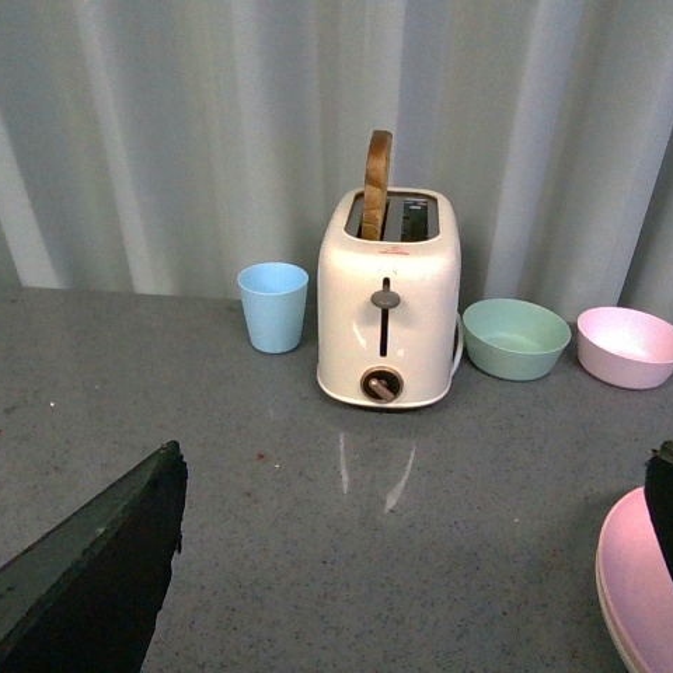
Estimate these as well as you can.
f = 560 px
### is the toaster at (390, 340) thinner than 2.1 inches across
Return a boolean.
False

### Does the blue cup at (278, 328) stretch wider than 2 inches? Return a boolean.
True

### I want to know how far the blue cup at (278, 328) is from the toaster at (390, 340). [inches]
Roughly 7.0 inches

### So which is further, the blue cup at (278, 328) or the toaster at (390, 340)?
The blue cup

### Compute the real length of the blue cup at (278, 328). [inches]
Roughly 4.3 inches

